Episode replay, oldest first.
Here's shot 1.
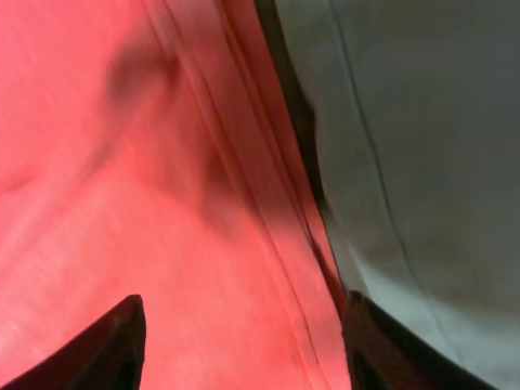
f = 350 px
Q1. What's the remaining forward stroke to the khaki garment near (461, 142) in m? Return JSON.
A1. {"estimate_m": 0.038}

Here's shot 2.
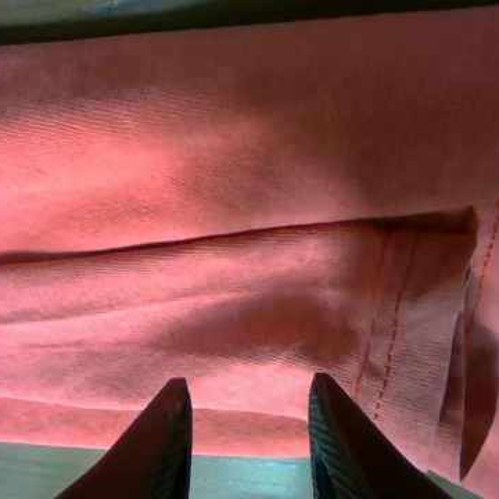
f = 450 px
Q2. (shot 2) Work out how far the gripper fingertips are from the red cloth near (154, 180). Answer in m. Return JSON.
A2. {"estimate_m": 0.054}

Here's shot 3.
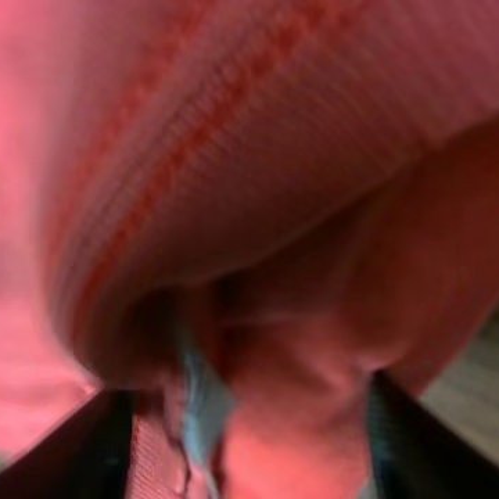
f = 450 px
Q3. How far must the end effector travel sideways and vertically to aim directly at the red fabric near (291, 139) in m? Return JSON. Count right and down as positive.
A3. {"right_m": 0.008, "down_m": -0.055}

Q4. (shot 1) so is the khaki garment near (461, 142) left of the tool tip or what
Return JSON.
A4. {"estimate": false}

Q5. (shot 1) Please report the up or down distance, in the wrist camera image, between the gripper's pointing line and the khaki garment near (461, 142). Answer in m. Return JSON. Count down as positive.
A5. {"down_m": -0.039}

